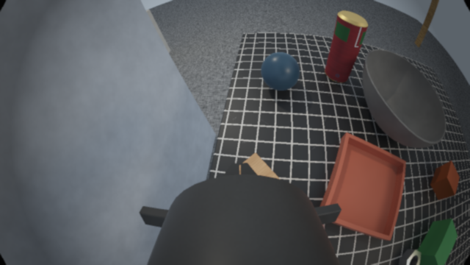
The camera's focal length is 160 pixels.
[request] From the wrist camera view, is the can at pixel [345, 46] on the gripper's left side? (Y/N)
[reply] N
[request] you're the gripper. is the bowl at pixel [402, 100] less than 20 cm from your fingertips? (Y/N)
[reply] N
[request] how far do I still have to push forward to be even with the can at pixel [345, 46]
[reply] Approximately 13.4 cm.
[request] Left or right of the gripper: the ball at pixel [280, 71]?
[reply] Right for the ball at pixel [280, 71].
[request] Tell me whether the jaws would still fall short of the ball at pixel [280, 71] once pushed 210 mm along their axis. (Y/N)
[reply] N
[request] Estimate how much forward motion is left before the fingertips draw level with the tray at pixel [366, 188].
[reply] About 3.7 cm, forward only.
